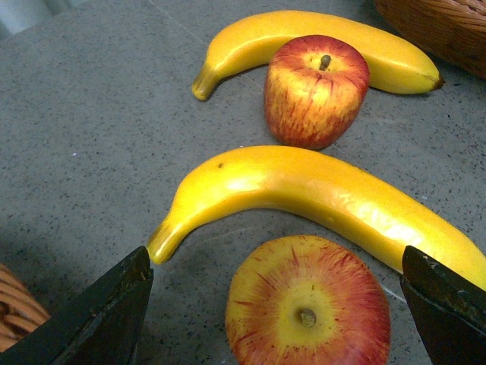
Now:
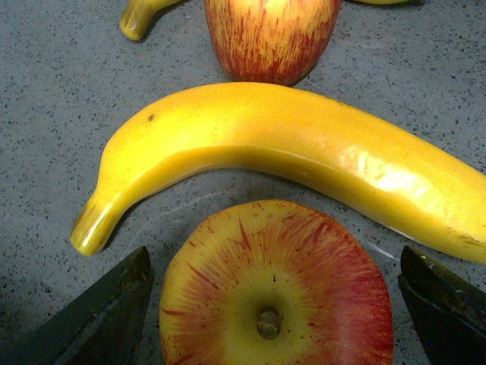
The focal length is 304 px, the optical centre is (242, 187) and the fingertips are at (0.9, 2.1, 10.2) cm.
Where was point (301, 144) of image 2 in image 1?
[331, 198]
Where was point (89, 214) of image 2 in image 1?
[163, 231]
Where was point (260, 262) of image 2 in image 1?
[305, 275]
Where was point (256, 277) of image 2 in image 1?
[301, 285]
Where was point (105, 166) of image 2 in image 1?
[179, 197]
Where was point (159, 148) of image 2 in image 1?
[224, 188]
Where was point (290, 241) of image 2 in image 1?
[325, 263]
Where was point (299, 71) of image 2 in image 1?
[330, 140]
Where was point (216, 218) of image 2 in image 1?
[274, 243]
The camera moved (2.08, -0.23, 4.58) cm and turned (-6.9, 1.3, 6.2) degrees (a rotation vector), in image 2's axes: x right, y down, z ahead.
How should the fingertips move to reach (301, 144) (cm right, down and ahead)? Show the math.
Same point in image 1: (331, 198)
Lens distortion: small
With the camera's turn undone = (331, 198) rotated by (6.9, -1.3, -6.2) degrees = (323, 152)
Disparity in x = 323 - 301 = 22 px
Pixels from centre = 323 - 242 = 81 px
Depth = (focal length × move right - pixels from centre × move ahead) / disparity = (304 × 2.08 - 81 × 4.58) / 22 = (632.32 - 370.98) / 22 = 261.34 / 22 = 11.9 cm
Right of the camera = (x - centre x) × depth / focal length = (301 - 242) × 11.9 / 304 = 2.3 cm
Down from the camera = (y - centre y) × depth / focal length = (144 - 187) × 11.9 / 304 = -1.7 cm
From the fingertips = (right, down, depth) - fingertips = (2.3, -1.7, 11.9) - (0.9, 2.1, 10.2) = (1.4, -3.8, 1.7) cm
Between the fingers? no
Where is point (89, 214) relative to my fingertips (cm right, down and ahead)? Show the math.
Same point in image 1: (163, 231)
Lens distortion: small
With the camera's turn undone = (163, 231) rotated by (6.9, -1.3, -6.2) degrees = (160, 203)
Disparity in x = 160 - 89 = 71 px
Pixels from centre = 160 - 242 = -82 px
Depth = (focal length × move right - pixels from centre × move ahead) / disparity = (304 × 2.08 - (-82) × 4.58) / 71 = (632.32 - (-375.56)) / 71 = 1007.88 / 71 = 14.2 cm
Right of the camera = (x - centre x) × depth / focal length = (89 - 242) × 14.2 / 304 = -7.1 cm
Down from the camera = (y - centre y) × depth / focal length = (214 - 187) × 14.2 / 304 = 1.3 cm
From the fingertips = (right, down, depth) - fingertips = (-7.1, 1.3, 14.2) - (0.9, 2.1, 10.2) = (-8.0, -0.8, 4.0) cm
Between the fingers? no
